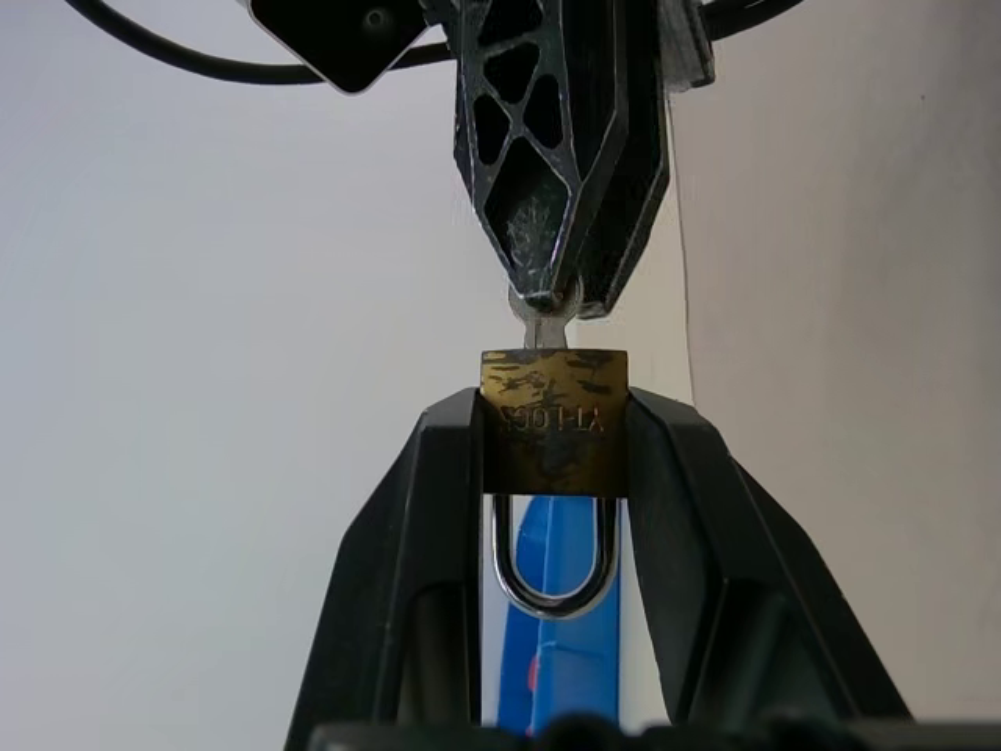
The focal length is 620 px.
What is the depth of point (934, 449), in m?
0.17
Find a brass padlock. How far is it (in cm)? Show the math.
Location: (556, 420)
Opposite edges: (553, 349), (553, 493)
Span in pixels = 493 - 349 = 144 px
Real span ≈ 2.1 cm
Depth = focal length * real span / span in pixels = 620 * 2.1 / 144 = 9.0 cm
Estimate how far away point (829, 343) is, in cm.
23.8
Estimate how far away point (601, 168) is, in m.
0.09
